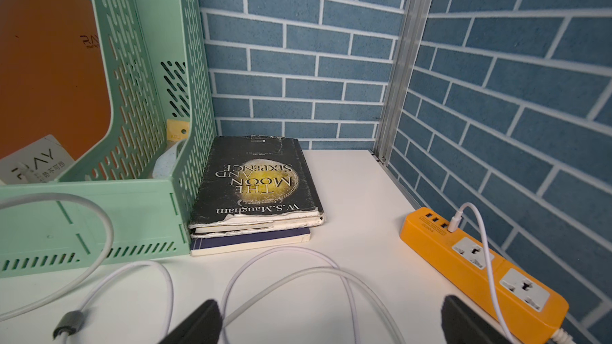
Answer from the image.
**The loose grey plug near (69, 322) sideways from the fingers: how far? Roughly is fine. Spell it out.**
two hundred two millimetres to the left

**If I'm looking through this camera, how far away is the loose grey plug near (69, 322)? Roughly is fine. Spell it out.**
one hundred seventy-nine millimetres

